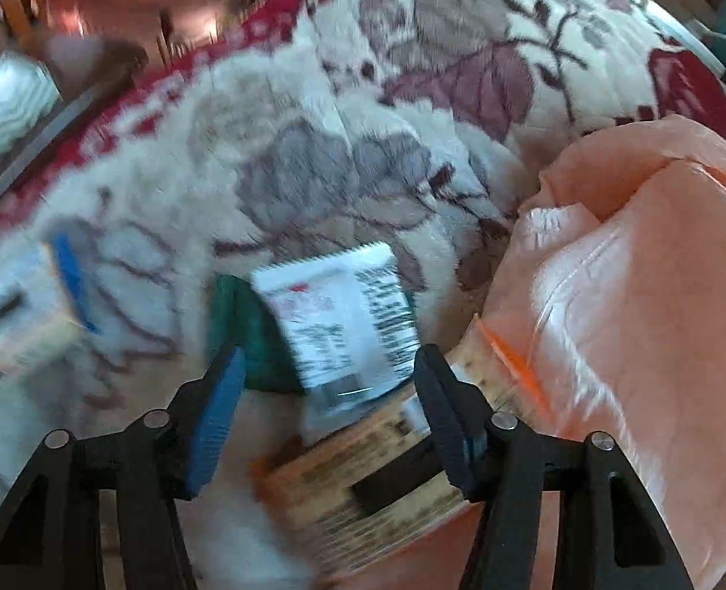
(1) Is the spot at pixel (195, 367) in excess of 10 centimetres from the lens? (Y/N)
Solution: Y
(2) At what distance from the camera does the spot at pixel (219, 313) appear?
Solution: It's roughly 15.3 centimetres from the lens.
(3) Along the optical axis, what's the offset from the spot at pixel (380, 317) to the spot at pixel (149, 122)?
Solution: By about 5.5 centimetres.
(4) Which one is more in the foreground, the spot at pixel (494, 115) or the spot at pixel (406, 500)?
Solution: The spot at pixel (406, 500) is nearer.
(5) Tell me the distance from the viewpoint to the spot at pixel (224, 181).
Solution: The spot at pixel (224, 181) sits about 18.6 centimetres away.
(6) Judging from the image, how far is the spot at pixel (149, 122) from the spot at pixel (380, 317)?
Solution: Roughly 21.2 centimetres.
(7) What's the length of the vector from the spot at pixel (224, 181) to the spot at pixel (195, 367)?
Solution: I get 10.5 centimetres.
